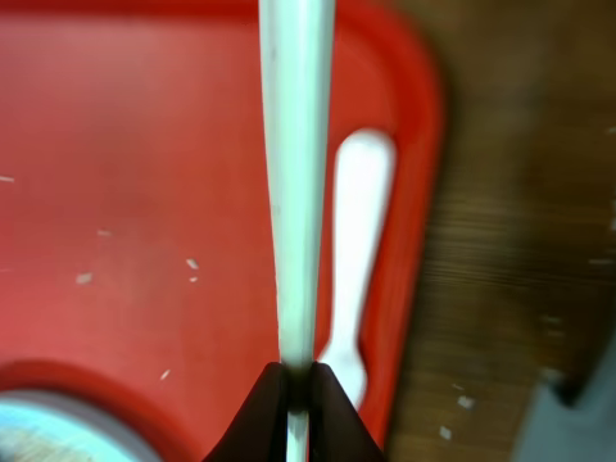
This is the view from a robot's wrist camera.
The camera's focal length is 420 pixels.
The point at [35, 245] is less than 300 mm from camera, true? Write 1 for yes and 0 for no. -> 1
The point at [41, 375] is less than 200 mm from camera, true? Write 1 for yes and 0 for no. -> 0
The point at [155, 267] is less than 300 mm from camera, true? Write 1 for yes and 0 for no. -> 1
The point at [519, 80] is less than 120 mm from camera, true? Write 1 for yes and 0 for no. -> 0
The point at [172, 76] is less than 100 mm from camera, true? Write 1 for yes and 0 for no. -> 0
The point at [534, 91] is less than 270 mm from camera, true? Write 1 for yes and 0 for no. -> 1
